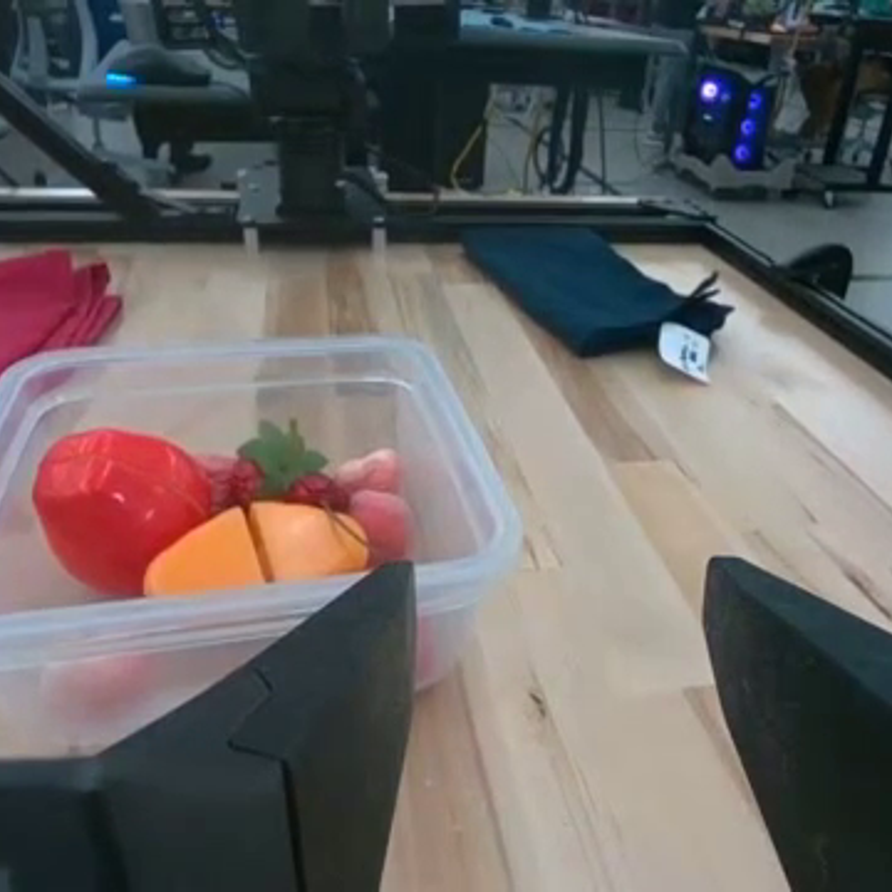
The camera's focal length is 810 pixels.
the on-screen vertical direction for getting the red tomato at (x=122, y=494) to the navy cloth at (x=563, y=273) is up
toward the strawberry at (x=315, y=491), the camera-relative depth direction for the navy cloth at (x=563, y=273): closer
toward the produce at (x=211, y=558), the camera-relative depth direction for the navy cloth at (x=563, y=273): closer
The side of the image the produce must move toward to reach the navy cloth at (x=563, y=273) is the right.
